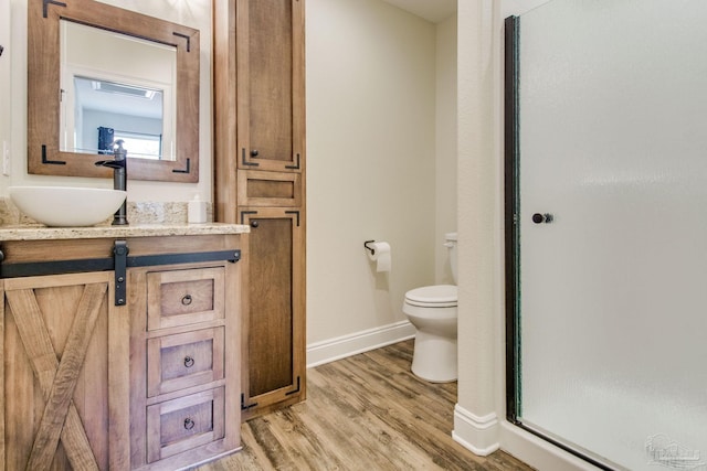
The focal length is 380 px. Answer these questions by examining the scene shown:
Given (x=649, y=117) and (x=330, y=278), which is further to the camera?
(x=330, y=278)

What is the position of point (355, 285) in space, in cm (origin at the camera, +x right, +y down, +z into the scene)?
(1, 37, 278)

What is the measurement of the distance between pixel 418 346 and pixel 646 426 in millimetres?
1268

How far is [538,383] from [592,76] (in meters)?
1.21

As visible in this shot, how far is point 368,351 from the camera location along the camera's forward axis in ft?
9.21

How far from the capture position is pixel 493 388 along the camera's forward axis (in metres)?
1.66

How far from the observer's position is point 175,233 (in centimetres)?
143

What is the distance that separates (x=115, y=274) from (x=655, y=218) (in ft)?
6.08

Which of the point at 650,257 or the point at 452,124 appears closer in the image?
the point at 650,257

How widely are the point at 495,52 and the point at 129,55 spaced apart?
1710mm

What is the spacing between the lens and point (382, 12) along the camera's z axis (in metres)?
2.88

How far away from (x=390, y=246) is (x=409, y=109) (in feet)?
3.71

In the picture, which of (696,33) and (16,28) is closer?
(696,33)

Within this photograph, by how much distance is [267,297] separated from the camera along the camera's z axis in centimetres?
192

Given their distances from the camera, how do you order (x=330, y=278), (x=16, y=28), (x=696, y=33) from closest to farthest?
(x=696, y=33), (x=16, y=28), (x=330, y=278)

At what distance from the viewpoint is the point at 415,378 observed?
2332mm

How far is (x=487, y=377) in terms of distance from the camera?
64.7 inches

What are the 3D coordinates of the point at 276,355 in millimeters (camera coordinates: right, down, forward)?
(-398, 624, 1951)

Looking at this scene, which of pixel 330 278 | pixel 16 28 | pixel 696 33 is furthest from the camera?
pixel 330 278

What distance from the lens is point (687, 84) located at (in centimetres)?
116

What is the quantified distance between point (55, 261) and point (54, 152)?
2.25ft

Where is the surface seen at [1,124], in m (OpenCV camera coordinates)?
(-1.43, -0.46, 1.54)

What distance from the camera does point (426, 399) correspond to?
6.78ft
